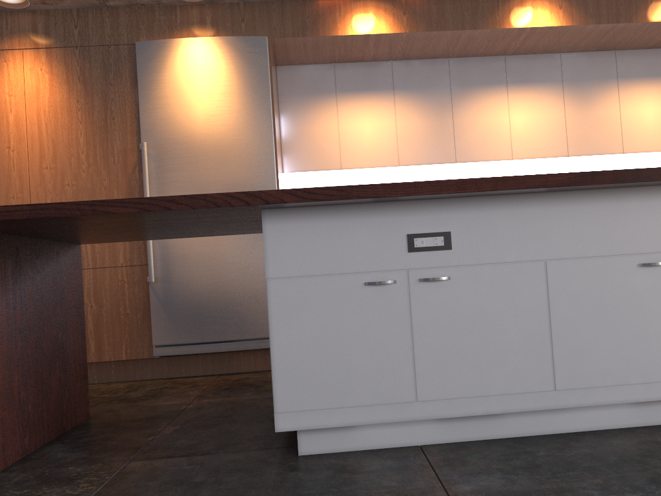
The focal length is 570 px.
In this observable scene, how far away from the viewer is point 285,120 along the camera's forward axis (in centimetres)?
475

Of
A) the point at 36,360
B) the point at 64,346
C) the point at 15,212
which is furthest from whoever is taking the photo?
the point at 64,346

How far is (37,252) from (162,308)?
61.2 inches

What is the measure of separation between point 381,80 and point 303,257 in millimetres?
3144

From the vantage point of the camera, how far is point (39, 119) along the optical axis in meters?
4.10

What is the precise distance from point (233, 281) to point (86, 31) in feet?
6.90

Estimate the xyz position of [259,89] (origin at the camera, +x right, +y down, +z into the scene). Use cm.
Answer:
(-69, -124, 415)

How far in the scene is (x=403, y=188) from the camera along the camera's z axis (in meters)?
1.98

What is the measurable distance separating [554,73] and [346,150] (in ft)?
6.26

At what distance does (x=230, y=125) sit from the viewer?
13.5 feet

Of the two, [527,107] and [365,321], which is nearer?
[365,321]

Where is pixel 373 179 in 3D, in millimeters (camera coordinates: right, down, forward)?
(162, -707, 5014)

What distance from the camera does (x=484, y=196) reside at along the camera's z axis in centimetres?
212

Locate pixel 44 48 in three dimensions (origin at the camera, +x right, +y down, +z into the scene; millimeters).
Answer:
(-2244, -1533, 4127)

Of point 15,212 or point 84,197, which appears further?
point 84,197

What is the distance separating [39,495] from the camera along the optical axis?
1871mm

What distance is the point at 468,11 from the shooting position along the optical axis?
431cm

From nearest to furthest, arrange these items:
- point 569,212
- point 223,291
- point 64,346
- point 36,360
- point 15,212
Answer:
point 15,212, point 569,212, point 36,360, point 64,346, point 223,291

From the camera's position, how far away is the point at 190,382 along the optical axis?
3.91 m

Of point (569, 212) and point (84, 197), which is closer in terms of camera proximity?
point (569, 212)

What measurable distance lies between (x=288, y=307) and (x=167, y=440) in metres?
0.91

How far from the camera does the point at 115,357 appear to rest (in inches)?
161

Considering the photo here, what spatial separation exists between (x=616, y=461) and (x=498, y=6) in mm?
3585
